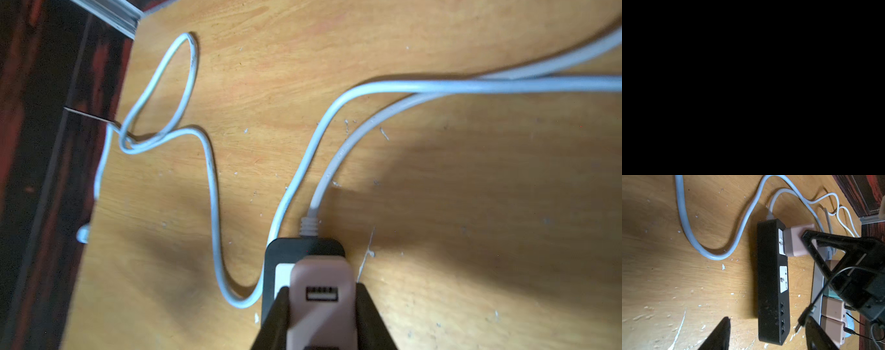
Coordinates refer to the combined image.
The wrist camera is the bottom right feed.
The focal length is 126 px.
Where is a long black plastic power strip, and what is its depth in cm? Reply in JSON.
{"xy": [770, 285], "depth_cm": 17.1}
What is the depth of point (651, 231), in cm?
12.4
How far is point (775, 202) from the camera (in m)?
0.25
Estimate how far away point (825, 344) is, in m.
0.07
